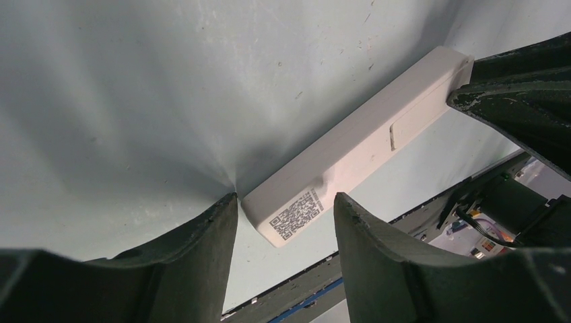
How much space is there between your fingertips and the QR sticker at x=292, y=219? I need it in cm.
The gap from the gripper tips to the QR sticker at x=292, y=219 is around 1.2 centimetres.
